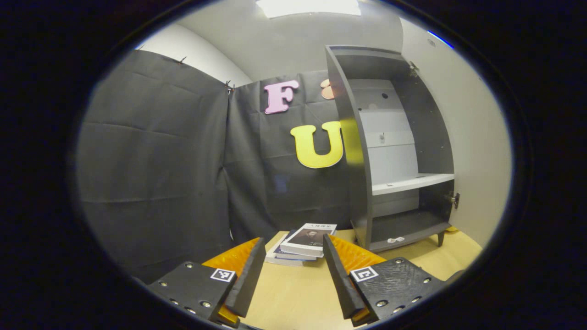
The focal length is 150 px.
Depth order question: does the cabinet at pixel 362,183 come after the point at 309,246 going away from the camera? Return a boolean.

False

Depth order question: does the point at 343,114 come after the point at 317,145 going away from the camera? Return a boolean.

False

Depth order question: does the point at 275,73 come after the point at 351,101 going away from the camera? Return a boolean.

True

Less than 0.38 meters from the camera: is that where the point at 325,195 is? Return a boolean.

False

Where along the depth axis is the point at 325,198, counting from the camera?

0.853 meters

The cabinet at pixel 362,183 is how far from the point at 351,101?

0.269 meters

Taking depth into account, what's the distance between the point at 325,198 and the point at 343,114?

0.559 meters

